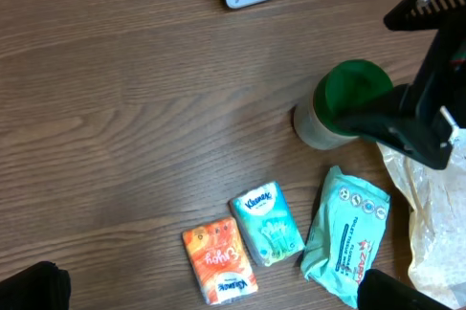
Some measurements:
### With a barrier placed midway between the teal tissue pack near (260, 209) and the teal wipes pack near (347, 228), which side of it in the image, right or left, would the arm reach to grab the teal wipes pack near (347, 228)?
right

### If you covered the left half of this photo with your hand, would most of the teal wipes pack near (347, 228) still be visible?
yes

